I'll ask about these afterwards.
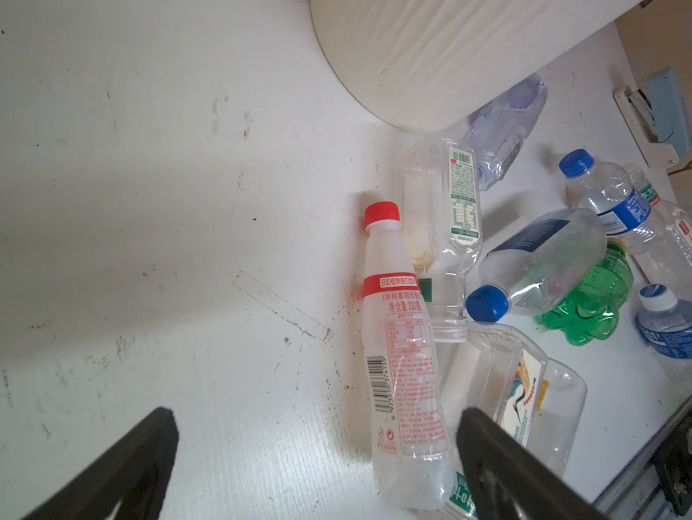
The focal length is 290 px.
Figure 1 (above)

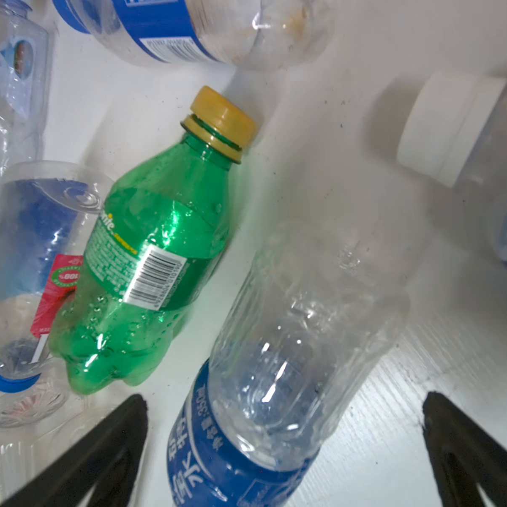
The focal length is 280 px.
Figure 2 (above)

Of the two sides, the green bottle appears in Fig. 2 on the left.
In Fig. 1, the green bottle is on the right.
